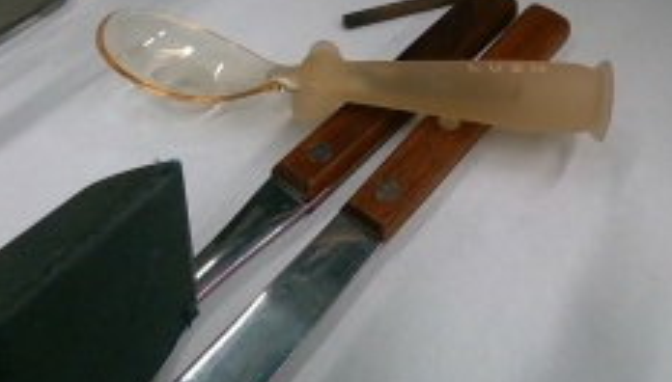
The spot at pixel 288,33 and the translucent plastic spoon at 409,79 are 5.6 cm apart.
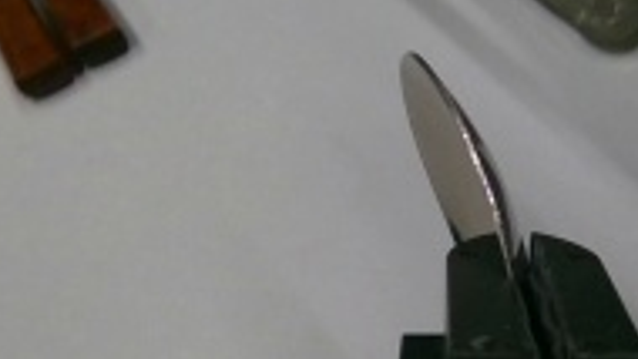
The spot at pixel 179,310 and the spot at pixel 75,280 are 3.0 cm apart.
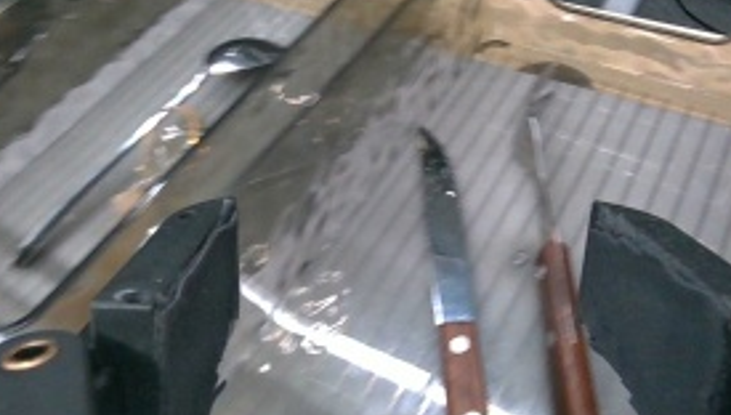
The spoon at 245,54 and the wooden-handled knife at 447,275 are 17.5 cm apart.
